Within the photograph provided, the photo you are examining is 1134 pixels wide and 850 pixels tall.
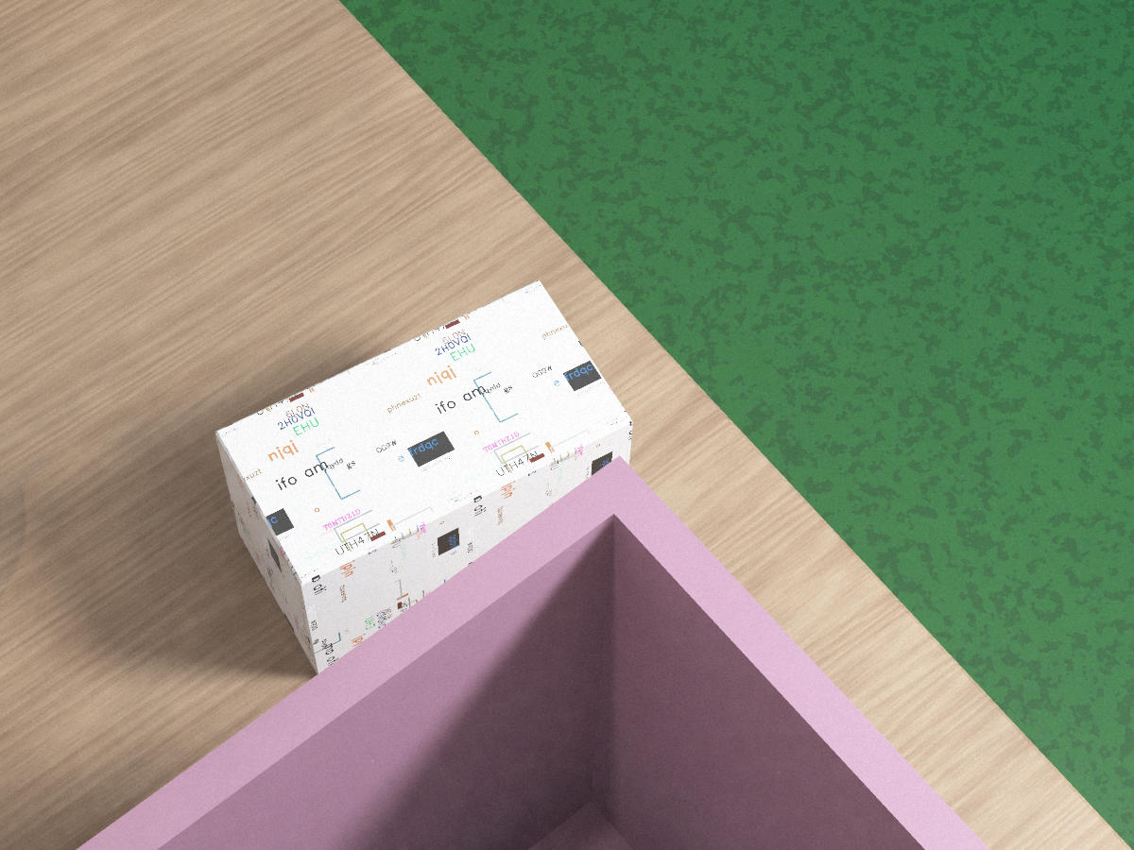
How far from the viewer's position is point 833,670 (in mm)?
804

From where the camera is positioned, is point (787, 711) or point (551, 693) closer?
point (787, 711)

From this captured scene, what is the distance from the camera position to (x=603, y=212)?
171.4cm

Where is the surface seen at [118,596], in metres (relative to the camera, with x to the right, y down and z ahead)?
(-0.159, 0.061, 0.813)

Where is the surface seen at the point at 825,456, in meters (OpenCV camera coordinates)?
(0.182, 0.022, 1.617)

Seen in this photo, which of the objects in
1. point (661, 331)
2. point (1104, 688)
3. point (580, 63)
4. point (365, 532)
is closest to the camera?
point (365, 532)

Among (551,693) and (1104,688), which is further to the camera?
(1104,688)

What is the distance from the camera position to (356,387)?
0.77 metres

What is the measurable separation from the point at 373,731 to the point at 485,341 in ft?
0.72

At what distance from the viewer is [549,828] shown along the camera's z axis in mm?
766

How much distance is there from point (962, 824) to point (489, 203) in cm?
41.3

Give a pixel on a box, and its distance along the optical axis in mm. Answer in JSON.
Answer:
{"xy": [416, 465], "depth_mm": 752}

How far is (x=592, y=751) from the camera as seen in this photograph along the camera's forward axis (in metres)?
0.73

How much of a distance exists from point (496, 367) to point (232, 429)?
9.0cm

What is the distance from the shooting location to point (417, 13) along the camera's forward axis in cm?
180.1

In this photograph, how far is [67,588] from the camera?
32.04 inches

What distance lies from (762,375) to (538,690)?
101.6cm

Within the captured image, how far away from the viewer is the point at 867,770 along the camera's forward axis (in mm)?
554
